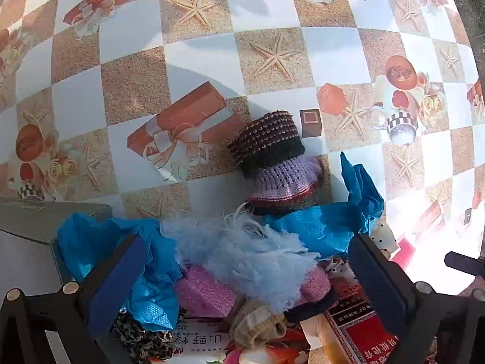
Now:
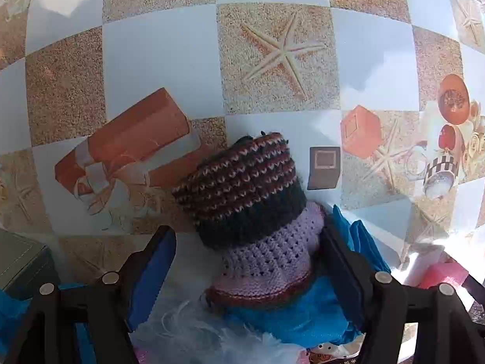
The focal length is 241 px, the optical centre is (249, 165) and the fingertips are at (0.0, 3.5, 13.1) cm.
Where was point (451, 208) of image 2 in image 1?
[420, 154]
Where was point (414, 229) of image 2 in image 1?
[390, 169]
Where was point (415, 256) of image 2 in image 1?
[399, 192]
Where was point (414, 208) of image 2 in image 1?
[385, 152]
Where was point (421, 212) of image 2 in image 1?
[393, 155]
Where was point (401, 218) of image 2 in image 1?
[377, 159]
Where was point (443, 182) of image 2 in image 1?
[406, 132]
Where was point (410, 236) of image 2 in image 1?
[389, 175]
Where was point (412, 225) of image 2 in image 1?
[387, 165]
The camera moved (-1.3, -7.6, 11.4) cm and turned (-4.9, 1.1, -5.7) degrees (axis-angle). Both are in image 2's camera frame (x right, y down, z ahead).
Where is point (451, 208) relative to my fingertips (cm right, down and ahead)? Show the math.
Same point in image 1: (420, 154)
Lens distortion: too large to triangulate
Depth ≈ 14.4 cm
Right of the camera ≈ 16.7 cm
Down from the camera ≈ 3.6 cm
From the fingertips = (right, down, depth) - fingertips = (16.7, 3.6, 14.4) - (0.0, 3.5, 13.1) = (16.7, 0.1, 1.3) cm
Would the fingertips close on that exact spot? no
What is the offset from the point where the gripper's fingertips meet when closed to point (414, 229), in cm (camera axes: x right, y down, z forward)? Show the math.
Same point in image 1: (390, 169)
Lens distortion: too large to triangulate
Depth ≈ 14.2 cm
Right of the camera ≈ 12.1 cm
Down from the camera ≈ 4.8 cm
From the fingertips = (right, down, depth) - fingertips = (12.1, 4.8, 14.2) - (0.0, 3.5, 13.1) = (12.1, 1.3, 1.1) cm
Would the fingertips close on that exact spot? no
